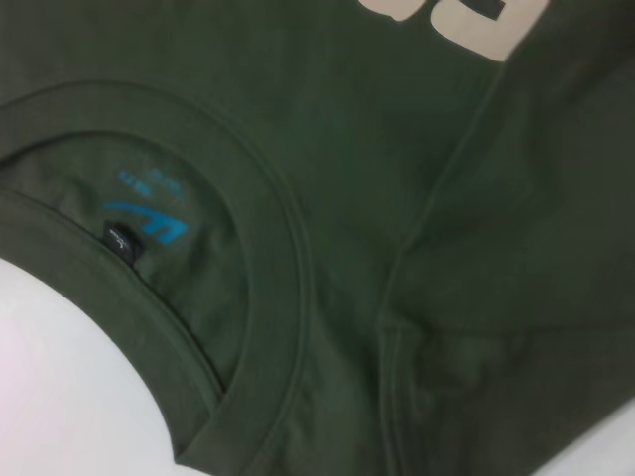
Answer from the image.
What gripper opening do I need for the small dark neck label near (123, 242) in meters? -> 0.011m
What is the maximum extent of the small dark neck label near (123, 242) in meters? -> 0.020m
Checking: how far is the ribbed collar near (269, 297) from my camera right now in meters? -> 0.229m
